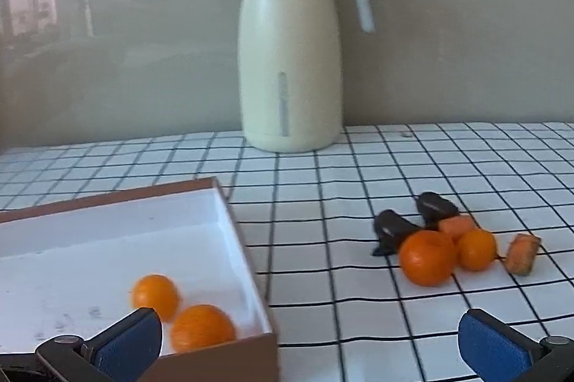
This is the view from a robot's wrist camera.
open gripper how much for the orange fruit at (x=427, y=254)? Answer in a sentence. Width-wise, the orange fruit at (x=427, y=254) comes in at 1.6in.
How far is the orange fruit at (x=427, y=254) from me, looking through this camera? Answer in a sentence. In this image, the depth of the orange fruit at (x=427, y=254) is roughly 12.2in.
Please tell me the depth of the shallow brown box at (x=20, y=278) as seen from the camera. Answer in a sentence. The shallow brown box at (x=20, y=278) has a depth from the camera of 12.9in.
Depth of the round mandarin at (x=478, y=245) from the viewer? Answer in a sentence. In camera coordinates, the round mandarin at (x=478, y=245) has a depth of 13.0in.
